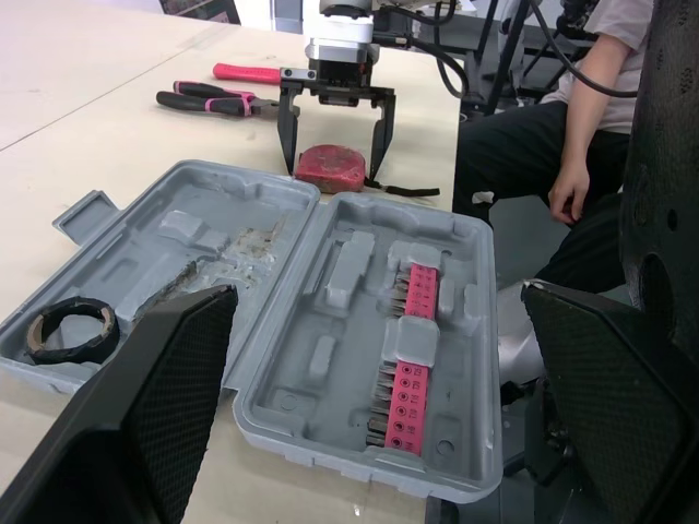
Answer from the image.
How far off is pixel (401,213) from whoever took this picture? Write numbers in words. Thirty-one centimetres.
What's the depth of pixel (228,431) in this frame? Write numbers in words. Twenty centimetres.
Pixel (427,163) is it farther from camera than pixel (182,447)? Yes.
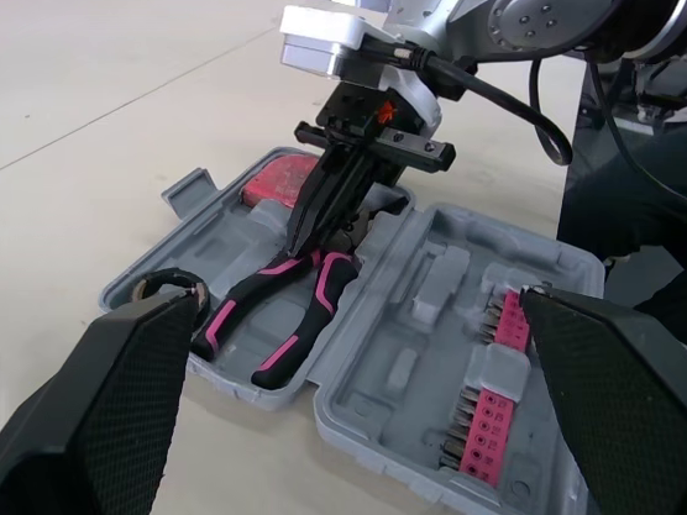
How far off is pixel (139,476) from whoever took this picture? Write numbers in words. Seven centimetres.
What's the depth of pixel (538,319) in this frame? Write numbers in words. Ten centimetres.
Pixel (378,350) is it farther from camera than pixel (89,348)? Yes.
